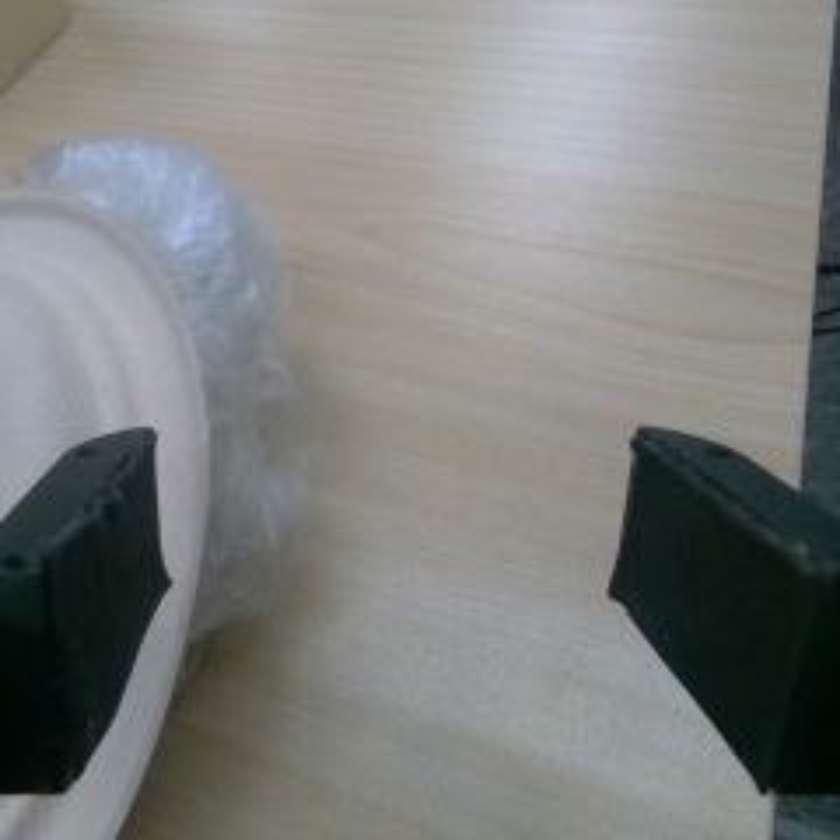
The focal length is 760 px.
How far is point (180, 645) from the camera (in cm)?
11.2
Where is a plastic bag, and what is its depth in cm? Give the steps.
Pixel: (155, 183)
Opposite edges: (118, 140), (284, 579)
Size in pixels = √((284 - 118)² + (579 - 140)²) = 469 px
Actual size ≈ 10.8 cm
Distance = focal length · actual size / size in pixels = 760 · 10.8 / 469 = 17.5 cm
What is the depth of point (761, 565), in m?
0.07
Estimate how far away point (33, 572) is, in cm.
6.6
